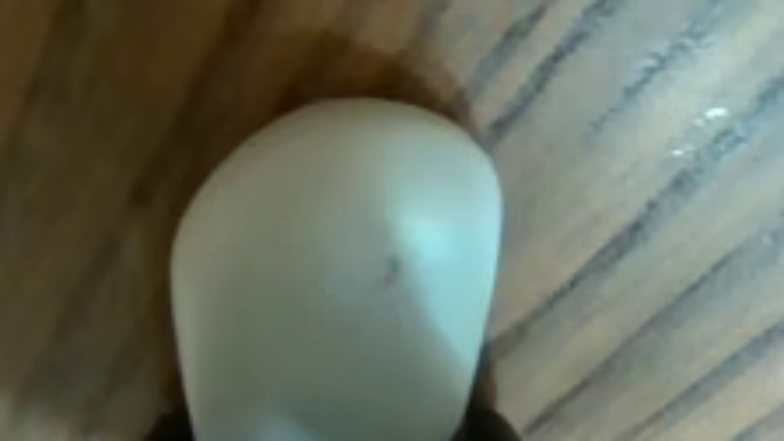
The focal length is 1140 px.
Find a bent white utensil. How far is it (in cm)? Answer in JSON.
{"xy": [341, 225], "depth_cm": 7.4}
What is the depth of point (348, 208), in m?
0.073
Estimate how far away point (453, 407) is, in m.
0.086
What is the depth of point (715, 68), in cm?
7.2
